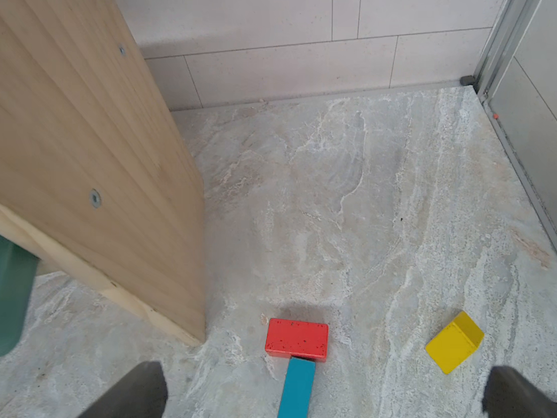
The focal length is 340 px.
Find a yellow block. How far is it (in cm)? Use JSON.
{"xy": [456, 342], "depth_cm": 32.5}
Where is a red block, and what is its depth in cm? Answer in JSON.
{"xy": [295, 338], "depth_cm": 32.3}
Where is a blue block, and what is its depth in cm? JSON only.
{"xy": [295, 397], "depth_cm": 30.1}
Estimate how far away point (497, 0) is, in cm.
48.3
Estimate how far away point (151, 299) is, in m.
0.245
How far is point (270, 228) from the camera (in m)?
0.413
